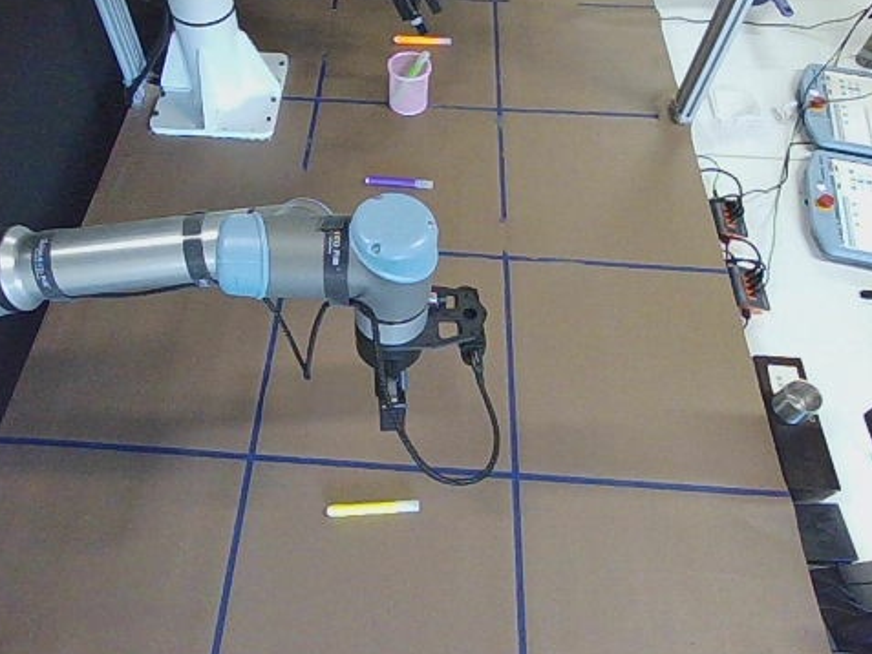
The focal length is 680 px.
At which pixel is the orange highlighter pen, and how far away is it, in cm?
(401, 39), 160.4 cm
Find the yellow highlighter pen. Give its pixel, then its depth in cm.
(353, 506), 97.2 cm
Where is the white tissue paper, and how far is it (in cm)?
(724, 101), 162.3 cm
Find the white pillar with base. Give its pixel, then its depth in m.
(216, 83), 1.383 m
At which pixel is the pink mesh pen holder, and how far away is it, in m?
(408, 81), 1.382 m
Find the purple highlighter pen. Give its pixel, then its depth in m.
(417, 183), 1.335 m
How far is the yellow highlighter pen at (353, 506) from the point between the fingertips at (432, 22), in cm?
92.5
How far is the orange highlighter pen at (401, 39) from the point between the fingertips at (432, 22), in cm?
27.0
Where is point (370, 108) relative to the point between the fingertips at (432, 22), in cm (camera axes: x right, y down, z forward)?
-12.5, 14.3, 12.0
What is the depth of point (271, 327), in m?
1.15
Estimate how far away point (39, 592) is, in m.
0.92
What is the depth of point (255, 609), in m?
0.91
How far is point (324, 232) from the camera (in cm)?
58.6
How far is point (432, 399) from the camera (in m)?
1.08
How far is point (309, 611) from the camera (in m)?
0.91
